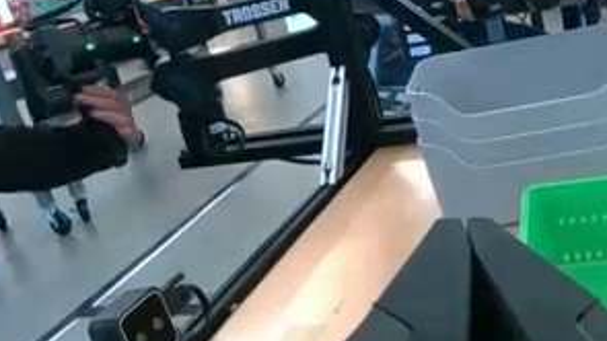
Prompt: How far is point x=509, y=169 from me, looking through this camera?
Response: 20.7 in.

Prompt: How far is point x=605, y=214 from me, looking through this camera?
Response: 16.9 in.

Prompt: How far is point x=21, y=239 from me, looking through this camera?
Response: 150.4 in.

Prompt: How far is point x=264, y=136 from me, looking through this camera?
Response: 38.1 in.

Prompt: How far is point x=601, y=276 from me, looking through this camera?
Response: 17.0 in.

